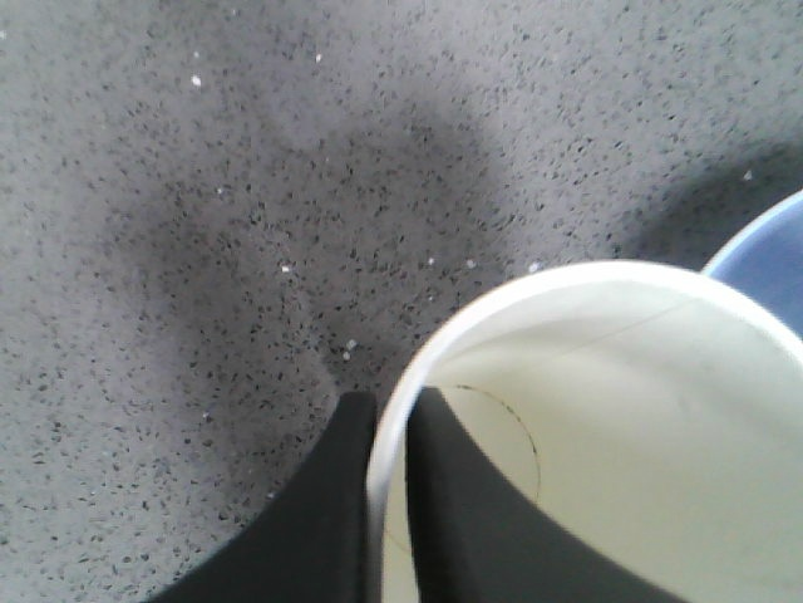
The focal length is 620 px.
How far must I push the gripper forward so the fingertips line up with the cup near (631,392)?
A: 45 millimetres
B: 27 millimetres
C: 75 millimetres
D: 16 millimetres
D

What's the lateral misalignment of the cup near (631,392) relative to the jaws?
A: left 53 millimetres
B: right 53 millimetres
B

